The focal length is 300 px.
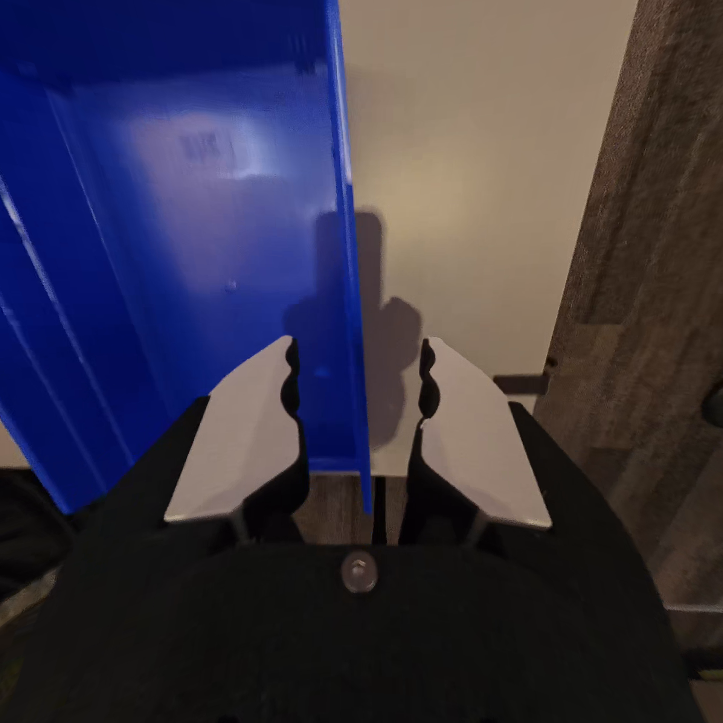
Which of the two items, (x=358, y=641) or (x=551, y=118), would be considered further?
(x=551, y=118)

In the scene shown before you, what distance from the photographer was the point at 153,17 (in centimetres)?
15.0

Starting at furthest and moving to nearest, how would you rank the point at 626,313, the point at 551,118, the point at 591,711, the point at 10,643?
the point at 626,313, the point at 10,643, the point at 551,118, the point at 591,711

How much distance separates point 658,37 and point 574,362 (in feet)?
2.719

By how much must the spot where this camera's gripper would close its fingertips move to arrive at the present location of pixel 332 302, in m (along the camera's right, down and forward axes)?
(-0.023, -0.038, 0.098)

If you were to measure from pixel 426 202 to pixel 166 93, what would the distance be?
179mm

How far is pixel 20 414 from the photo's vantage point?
0.600ft

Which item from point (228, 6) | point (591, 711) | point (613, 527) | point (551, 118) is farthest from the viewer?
point (551, 118)

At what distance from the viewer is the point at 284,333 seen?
25.6cm

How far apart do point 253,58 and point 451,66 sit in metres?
0.117

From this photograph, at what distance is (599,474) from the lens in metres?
1.234

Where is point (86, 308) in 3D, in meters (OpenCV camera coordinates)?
(-0.199, -0.039, 0.220)

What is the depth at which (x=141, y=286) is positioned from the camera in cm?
24.4

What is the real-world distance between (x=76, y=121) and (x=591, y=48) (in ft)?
1.059

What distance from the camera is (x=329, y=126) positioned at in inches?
7.66

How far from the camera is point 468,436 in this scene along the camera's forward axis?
7.9 cm

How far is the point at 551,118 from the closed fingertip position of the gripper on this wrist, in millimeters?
190

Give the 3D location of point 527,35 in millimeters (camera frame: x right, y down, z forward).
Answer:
(95, -187, 174)

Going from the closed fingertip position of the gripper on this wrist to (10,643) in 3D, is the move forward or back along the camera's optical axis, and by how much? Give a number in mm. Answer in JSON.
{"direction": "forward", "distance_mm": 164}

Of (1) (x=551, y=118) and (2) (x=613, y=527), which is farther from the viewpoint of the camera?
(1) (x=551, y=118)

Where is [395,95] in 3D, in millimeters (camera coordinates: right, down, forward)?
(21, -165, 188)

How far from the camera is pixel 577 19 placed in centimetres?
17.1

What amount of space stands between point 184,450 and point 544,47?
0.894 feet

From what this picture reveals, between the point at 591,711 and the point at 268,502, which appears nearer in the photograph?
the point at 591,711

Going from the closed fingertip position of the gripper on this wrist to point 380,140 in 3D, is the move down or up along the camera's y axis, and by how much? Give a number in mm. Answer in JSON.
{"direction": "up", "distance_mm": 135}

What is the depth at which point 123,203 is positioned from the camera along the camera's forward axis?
22.0 cm

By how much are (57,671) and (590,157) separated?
300 millimetres
